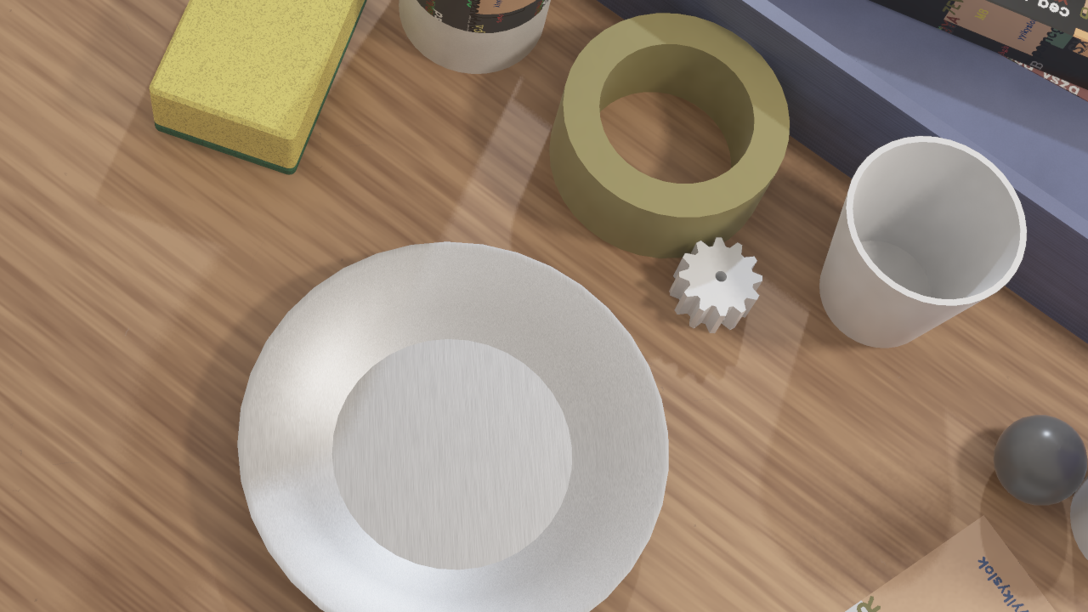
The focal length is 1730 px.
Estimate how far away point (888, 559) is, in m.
0.811
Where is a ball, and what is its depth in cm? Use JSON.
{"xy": [1040, 460], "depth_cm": 79.7}
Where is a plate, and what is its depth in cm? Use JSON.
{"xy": [453, 438], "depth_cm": 80.1}
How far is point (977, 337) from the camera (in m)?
0.862
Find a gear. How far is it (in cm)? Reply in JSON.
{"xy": [716, 285], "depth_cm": 82.7}
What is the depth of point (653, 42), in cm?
84.4
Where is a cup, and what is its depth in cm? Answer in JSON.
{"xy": [920, 240], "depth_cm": 85.8}
